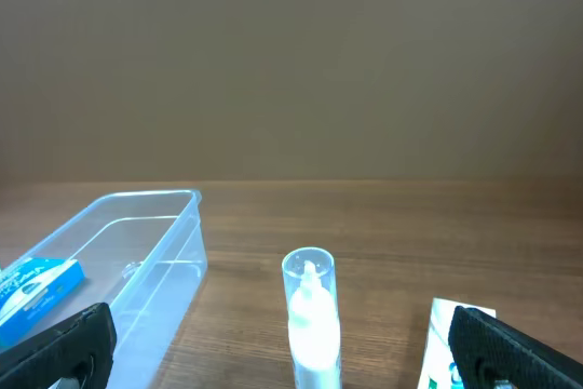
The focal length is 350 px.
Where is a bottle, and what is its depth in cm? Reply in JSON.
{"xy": [308, 263], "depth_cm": 19.4}
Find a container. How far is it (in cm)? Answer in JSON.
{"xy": [133, 239], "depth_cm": 42.9}
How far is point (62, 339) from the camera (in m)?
0.072
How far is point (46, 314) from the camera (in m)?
0.377
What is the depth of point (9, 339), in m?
0.344
